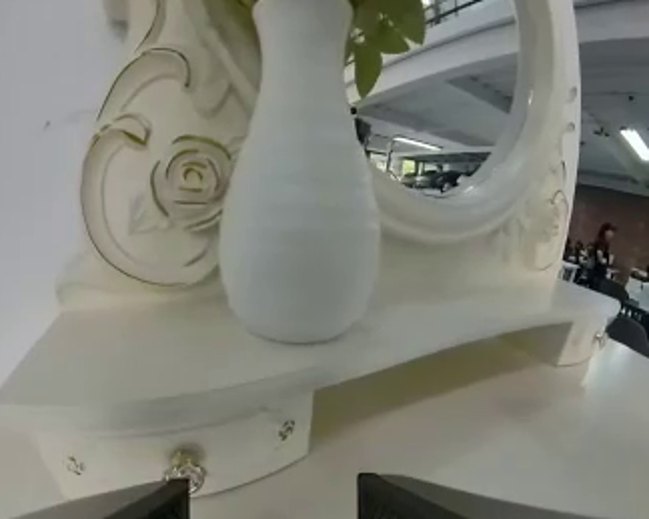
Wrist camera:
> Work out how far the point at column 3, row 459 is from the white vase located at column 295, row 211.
294 mm.
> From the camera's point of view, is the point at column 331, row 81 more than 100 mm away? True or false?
True.
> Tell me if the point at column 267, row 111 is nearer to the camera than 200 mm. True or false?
True.
